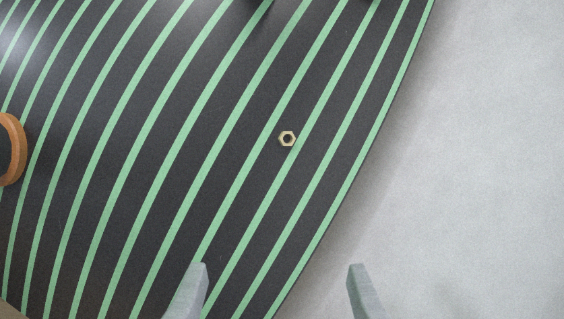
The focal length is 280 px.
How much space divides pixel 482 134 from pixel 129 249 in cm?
43.3

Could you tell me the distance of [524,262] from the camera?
0.165 m

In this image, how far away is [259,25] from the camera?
29.7cm

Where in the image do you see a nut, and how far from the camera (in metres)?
(291, 140), 0.310 metres

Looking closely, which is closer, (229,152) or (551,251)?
(551,251)

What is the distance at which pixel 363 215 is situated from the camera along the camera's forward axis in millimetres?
423

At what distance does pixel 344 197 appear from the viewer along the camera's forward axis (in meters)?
0.338

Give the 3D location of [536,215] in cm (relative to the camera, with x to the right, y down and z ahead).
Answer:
(22.2, 4.9, 17.4)

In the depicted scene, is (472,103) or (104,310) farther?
(472,103)

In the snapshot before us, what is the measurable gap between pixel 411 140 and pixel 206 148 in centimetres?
30.1

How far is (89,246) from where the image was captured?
0.880 ft

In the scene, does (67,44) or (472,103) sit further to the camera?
(472,103)

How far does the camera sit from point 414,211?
0.328 meters

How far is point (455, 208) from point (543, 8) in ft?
1.001

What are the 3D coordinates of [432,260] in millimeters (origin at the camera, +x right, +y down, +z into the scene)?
(162, 109, 261)

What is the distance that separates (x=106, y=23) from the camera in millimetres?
254

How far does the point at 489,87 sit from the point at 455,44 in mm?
151

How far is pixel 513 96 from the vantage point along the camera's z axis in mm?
248
